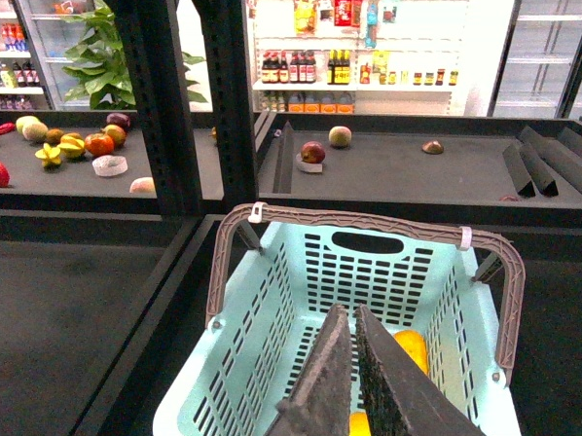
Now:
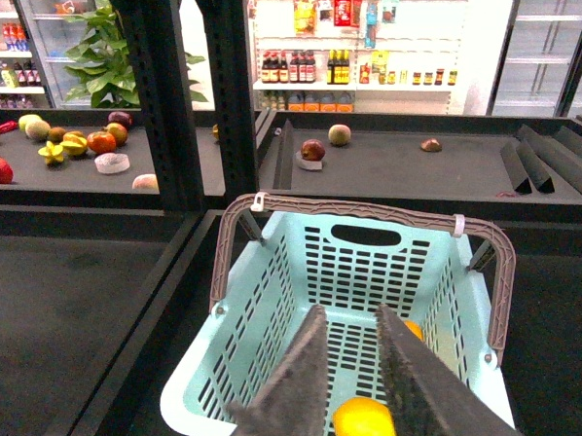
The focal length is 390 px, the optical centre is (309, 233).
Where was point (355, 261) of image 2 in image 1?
[356, 269]
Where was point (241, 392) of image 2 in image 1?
[239, 408]
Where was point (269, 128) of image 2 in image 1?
[268, 130]
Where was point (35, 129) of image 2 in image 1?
[32, 131]
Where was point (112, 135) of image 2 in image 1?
[110, 137]
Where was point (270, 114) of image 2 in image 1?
[269, 115]
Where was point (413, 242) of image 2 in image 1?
[416, 250]
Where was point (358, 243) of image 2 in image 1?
[360, 251]
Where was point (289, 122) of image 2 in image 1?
[289, 123]
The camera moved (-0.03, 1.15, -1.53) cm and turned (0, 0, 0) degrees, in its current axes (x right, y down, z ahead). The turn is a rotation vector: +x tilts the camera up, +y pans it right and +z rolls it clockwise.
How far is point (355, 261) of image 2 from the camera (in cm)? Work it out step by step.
In image 1: (356, 269)
Lens distortion: small
Corrected for the turn = (356, 269) rotated by (0, 0, 0) degrees = (356, 269)
Disparity in y = 269 − 261 = 8 px, too small to triangulate
Depth by eye ≈ 61.4 cm
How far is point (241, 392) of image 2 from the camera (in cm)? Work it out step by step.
In image 1: (239, 408)
Lens distortion: small
Corrected for the turn = (239, 408) rotated by (0, 0, 0) degrees = (239, 408)
Disparity in y = 408 − 392 = 16 px
Pixels from centre = 408 − 233 = 175 px
Depth = (focal length × move down − pixels from centre × move ahead) ÷ disparity = (390 × 1.15 − 175 × (-1.53)) ÷ 16 = (448.5 − (-267.75)) ÷ 16 = 716.25 ÷ 16 = 44.8 cm
